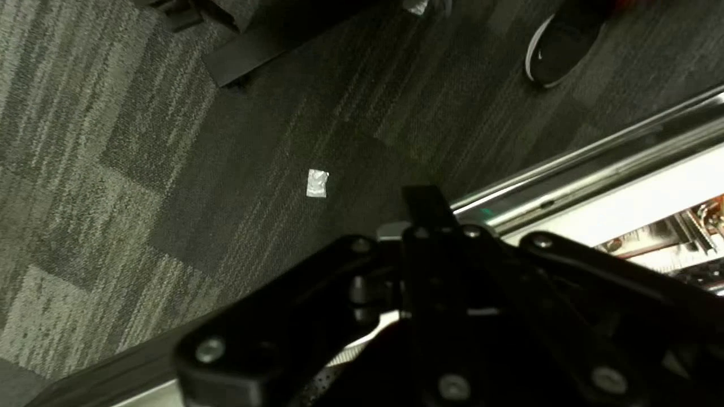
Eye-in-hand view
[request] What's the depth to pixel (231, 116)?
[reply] 104.6 cm.
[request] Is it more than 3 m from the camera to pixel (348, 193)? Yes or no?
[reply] No.
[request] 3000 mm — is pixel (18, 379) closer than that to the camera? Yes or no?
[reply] Yes.
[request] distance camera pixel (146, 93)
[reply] 104.8 cm.
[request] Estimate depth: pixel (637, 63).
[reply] 100.0 cm.
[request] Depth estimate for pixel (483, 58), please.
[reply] 100.0 cm.
